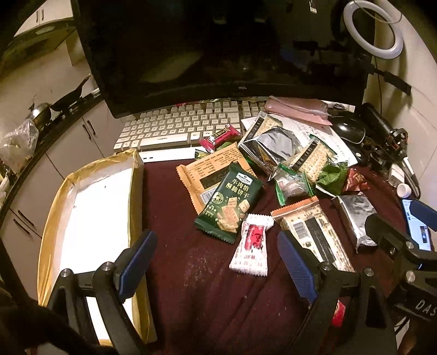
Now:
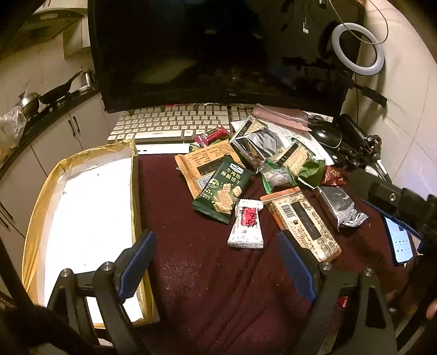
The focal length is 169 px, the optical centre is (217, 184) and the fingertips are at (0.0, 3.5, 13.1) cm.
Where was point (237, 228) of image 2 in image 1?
[241, 252]
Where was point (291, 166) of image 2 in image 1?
[309, 171]
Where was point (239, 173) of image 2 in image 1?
[247, 184]
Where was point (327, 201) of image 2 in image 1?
[347, 214]
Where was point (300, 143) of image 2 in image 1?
[319, 141]
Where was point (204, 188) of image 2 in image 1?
[207, 203]
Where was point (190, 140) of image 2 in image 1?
[197, 143]
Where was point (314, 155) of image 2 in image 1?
[336, 154]
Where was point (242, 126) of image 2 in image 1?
[253, 124]
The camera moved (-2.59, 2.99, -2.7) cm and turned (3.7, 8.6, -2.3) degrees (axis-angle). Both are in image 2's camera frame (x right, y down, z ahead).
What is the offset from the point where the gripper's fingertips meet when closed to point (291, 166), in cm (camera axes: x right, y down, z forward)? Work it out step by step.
Match in image 1: (309, 171)
Lens distortion: large, but it mostly cancels out here
With the camera's turn undone = (309, 171) rotated by (-3.7, -8.6, 2.3) degrees = (278, 185)
Disparity in y = 185 - 166 = 19 px
Pixels from centre = 185 - 184 = 1 px
Depth = (focal length * move down - pixels from centre * move ahead) / disparity = (169 * 2.99 - 1 * (-2.7)) / 19 = (505.31 - (-2.7)) / 19 = 508.01 / 19 = 26.7 cm
Right of the camera ~ 12.7 cm
Down from the camera ~ -3.0 cm
From the fingertips = (right, down, depth) - fingertips = (12.7, -3.0, 26.7) - (0.0, 3.5, 13.1) = (12.7, -6.5, 13.6) cm
Between the fingers? no
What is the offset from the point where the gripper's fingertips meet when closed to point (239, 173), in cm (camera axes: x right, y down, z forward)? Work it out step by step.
Match in image 1: (247, 184)
Lens distortion: small
With the camera's turn undone = (247, 184) rotated by (-3.7, -8.6, 2.3) degrees = (221, 196)
Disparity in y = 196 - 173 = 23 px
Pixels from centre = 196 - 184 = 12 px
Depth = (focal length * move down - pixels from centre * move ahead) / disparity = (169 * 2.99 - 12 * (-2.7)) / 23 = (505.31 - (-32.4)) / 23 = 537.71 / 23 = 23.4 cm
Right of the camera = (x - centre x) * depth / focal length = (239 - 217) * 23.4 / 169 = 3.0 cm
Down from the camera = (y - centre y) * depth / focal length = (173 - 184) * 23.4 / 169 = -1.5 cm
From the fingertips = (right, down, depth) - fingertips = (3.0, -1.5, 23.4) - (0.0, 3.5, 13.1) = (3.0, -5.0, 10.3) cm
Between the fingers? no
